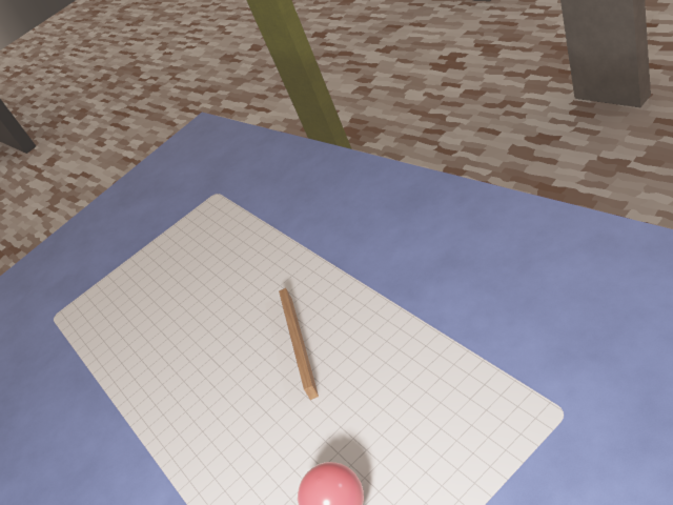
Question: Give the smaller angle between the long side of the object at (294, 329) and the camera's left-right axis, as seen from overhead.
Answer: 76 degrees

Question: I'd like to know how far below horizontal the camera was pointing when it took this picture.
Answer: 39 degrees

